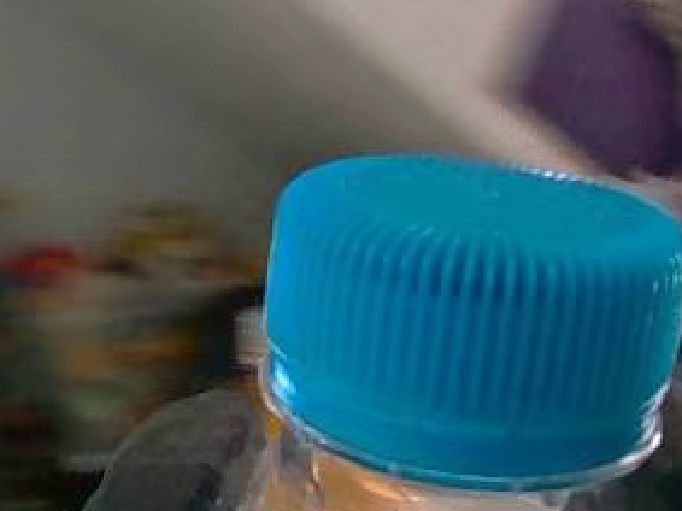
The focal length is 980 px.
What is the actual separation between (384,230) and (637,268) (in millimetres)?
17

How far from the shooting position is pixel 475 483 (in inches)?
2.65

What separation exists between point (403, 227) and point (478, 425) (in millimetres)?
14

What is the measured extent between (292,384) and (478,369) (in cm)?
1.6

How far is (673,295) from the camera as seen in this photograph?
0.224ft

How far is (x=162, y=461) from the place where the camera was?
2.92 inches

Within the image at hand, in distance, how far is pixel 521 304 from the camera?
64 mm

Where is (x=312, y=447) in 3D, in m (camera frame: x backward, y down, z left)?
(-0.073, 0.014, 0.002)

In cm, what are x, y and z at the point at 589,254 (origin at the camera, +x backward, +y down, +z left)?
(-6.5, 0.0, -1.6)

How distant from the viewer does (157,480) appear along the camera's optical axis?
71 mm

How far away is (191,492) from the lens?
0.071m

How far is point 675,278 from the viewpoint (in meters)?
0.068

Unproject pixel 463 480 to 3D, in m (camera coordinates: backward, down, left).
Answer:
(-0.067, 0.016, -0.009)

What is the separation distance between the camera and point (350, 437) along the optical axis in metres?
0.070

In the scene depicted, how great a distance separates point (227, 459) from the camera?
7.6 cm
